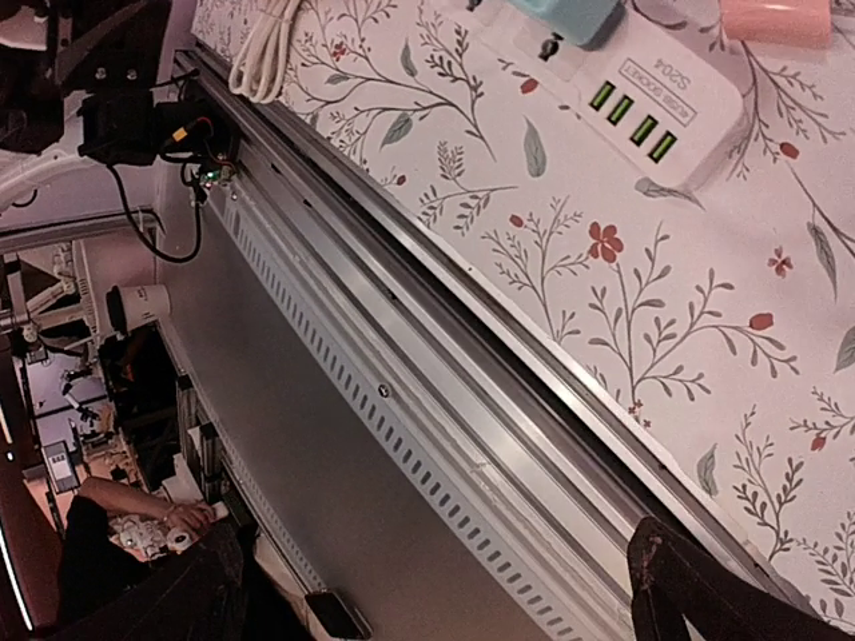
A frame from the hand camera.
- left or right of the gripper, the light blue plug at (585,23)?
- Right.
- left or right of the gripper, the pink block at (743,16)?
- Right.
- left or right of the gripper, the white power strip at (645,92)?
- Right.
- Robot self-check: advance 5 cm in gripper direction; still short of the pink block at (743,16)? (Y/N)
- Y.
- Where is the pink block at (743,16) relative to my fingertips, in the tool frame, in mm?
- Right: 110 mm, up: 138 mm and forward: 81 mm.
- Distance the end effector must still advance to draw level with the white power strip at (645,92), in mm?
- Approx. 99 mm.
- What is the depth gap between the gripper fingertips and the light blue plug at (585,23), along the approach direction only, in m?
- Approx. 0.111 m.
